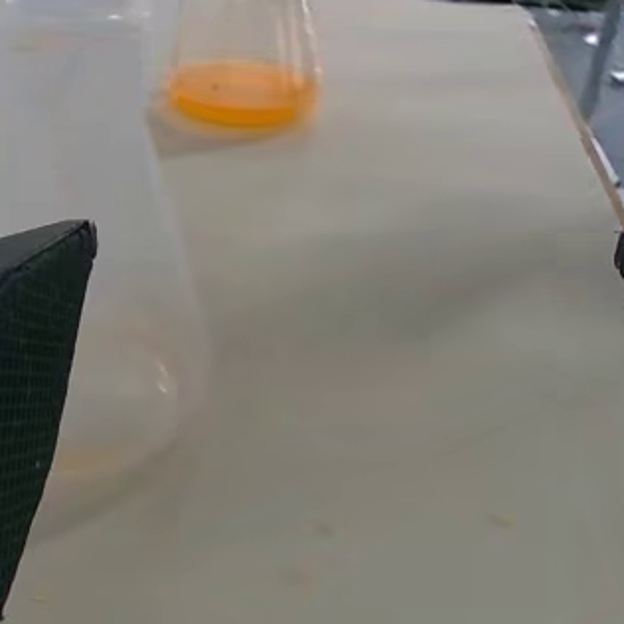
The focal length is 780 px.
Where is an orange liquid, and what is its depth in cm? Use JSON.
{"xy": [239, 93], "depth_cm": 43.7}
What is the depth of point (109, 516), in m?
0.202
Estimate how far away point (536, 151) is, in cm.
46.6
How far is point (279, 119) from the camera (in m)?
0.451
